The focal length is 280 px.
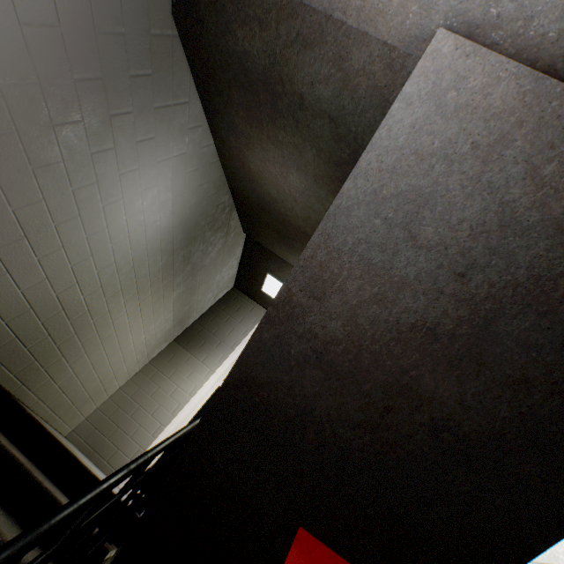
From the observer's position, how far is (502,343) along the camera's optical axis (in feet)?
3.53

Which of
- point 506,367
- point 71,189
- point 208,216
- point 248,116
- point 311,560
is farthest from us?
point 208,216

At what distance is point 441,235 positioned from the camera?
1079mm

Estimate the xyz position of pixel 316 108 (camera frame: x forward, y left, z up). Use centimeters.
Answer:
(161, -20, 99)

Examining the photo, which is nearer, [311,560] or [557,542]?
[311,560]

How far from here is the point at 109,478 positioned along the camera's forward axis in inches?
37.7

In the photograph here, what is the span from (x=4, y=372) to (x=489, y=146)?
10.9ft

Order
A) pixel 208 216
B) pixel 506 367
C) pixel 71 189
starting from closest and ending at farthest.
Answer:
pixel 506 367 → pixel 71 189 → pixel 208 216

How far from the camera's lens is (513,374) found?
108 cm

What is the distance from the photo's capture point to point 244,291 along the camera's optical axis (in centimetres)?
563

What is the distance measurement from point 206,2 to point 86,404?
414 cm

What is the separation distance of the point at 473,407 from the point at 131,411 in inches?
163

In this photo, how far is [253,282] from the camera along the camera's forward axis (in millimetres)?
5324

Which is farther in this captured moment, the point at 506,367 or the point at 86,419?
the point at 86,419

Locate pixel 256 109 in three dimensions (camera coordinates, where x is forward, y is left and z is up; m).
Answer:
(1.94, 0.18, 1.18)

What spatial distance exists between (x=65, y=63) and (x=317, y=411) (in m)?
2.12

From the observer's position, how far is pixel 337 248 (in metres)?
1.21

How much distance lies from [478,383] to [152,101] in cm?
245

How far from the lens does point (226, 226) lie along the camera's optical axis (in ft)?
12.9

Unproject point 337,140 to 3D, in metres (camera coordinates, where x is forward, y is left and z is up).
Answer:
(1.72, -0.34, 0.86)

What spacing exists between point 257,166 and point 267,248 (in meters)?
1.99

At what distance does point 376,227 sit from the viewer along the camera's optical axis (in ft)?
3.76

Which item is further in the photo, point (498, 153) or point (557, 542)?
point (557, 542)
